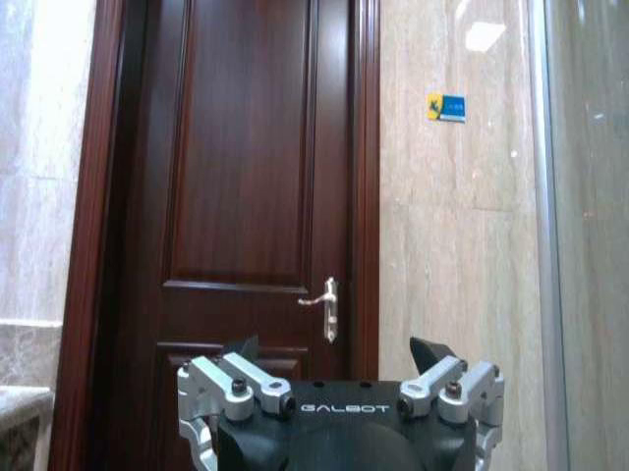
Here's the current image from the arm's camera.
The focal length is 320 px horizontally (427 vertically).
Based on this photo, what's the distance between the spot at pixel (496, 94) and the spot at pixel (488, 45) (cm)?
12.8 centimeters

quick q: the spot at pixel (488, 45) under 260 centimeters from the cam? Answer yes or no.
yes

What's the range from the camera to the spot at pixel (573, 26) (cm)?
Maybe 92.1 centimeters.

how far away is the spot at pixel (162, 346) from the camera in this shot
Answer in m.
I'd estimate 0.913 meters.

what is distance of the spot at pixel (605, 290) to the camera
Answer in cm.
Looks like 77.5 centimeters.

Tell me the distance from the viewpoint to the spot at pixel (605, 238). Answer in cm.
About 78.3 centimeters from the camera.

